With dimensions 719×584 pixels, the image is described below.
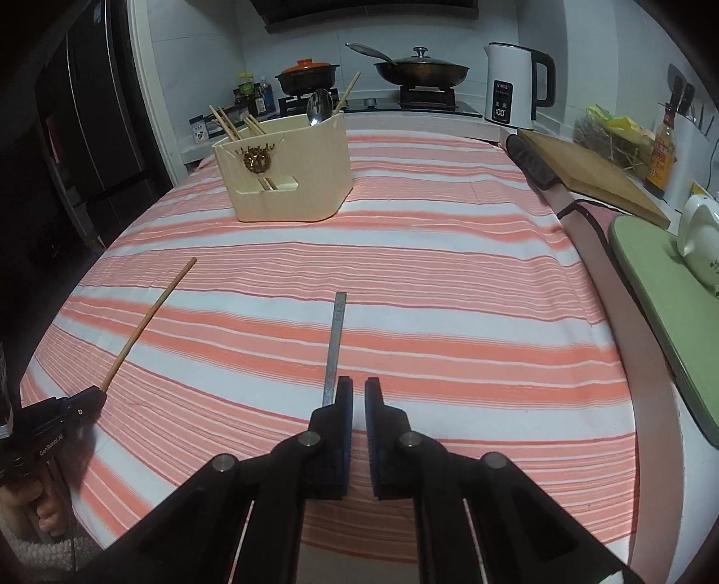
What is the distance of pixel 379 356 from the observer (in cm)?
20.4

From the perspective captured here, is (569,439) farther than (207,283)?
No

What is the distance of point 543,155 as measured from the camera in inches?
12.29

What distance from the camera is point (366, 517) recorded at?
12.9 cm

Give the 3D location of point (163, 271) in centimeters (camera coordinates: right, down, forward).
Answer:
(-27.0, -5.5, 32.0)

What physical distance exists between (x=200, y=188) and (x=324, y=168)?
1.364 ft

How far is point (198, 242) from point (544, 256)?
1.492 feet

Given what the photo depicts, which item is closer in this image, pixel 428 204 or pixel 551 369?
pixel 551 369

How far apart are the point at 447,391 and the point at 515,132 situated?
653 millimetres

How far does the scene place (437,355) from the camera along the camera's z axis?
0.198 m

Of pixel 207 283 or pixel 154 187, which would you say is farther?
pixel 154 187

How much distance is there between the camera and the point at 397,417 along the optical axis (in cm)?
9.4

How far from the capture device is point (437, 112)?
0.613 metres

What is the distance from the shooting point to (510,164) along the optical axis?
42.9cm

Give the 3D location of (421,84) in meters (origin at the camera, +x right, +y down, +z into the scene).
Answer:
(0.213, -0.727, 0.646)

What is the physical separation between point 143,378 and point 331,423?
23.1cm

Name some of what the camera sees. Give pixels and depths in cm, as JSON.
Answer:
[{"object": "metal spoon", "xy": [319, 107], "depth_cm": 31.2}]

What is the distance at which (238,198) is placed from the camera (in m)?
0.341
